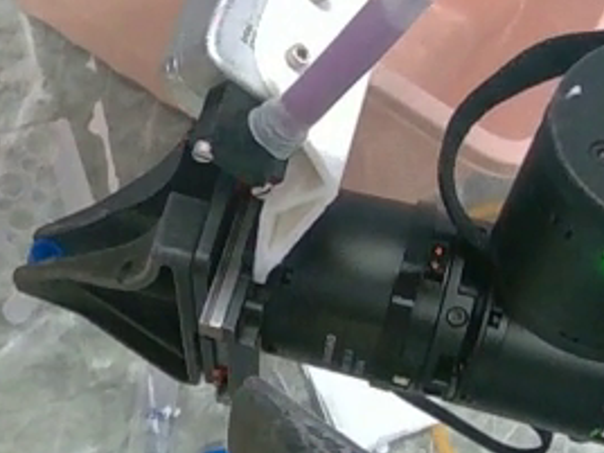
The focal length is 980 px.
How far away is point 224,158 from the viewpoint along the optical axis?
0.243 metres

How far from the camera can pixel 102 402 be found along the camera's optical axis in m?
0.477

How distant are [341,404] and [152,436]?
0.100 m

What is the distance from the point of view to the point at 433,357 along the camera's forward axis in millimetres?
292

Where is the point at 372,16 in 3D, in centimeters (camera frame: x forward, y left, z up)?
(20.5, -1.3, 4.1)

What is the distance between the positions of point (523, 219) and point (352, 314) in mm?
60

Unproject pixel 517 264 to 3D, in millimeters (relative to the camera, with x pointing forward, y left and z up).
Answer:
(263, -51, -10)

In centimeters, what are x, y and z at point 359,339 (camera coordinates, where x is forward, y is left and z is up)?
(29.5, -1.5, -3.3)

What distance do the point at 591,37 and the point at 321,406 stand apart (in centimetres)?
29.3

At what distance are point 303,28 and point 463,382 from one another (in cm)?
11.6

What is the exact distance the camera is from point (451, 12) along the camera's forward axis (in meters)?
0.638

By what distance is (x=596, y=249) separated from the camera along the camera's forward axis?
235 mm

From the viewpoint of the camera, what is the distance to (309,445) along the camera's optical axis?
11.2cm

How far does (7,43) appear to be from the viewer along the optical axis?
52.8cm

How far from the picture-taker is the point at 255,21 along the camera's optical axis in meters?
0.232

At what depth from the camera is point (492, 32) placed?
629mm

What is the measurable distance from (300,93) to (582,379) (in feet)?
0.401
